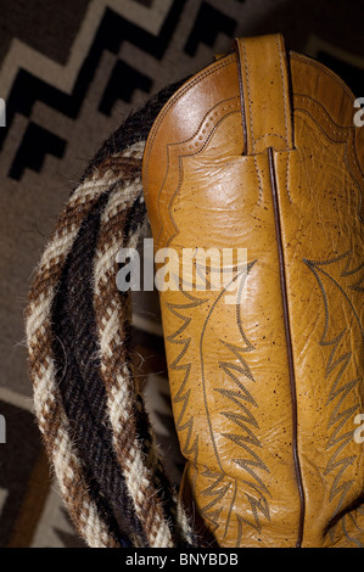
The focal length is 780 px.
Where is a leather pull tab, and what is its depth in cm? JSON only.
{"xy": [264, 93], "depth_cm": 49.7}
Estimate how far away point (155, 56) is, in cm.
72.0
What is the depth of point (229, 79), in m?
0.502
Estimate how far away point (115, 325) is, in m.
0.550
